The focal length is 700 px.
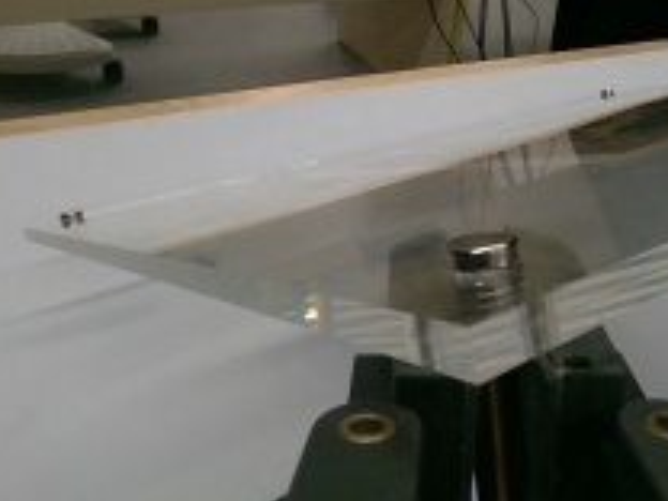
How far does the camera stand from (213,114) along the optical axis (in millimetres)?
422

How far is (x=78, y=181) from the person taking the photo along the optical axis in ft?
1.183

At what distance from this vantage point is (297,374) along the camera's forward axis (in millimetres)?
260

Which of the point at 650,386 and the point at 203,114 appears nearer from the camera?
the point at 650,386

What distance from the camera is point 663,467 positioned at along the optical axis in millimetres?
62

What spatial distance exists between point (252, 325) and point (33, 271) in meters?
0.097

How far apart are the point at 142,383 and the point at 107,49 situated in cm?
166.1

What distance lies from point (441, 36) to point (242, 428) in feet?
5.126

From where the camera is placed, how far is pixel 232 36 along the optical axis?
6.866ft

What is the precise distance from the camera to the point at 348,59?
2.021m

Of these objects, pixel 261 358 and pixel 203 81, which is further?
pixel 203 81

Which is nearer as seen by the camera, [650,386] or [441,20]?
[650,386]

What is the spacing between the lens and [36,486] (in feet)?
0.720

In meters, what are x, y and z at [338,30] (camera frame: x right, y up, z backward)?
(0.021, 0.669, -2.159)

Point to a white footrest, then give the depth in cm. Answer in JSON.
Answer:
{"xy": [17, 46], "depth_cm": 167.4}

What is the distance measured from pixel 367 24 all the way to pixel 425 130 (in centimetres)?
163.5

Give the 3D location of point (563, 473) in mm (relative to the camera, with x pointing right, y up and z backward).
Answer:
(26, -25, -76)

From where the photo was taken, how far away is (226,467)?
0.226 metres
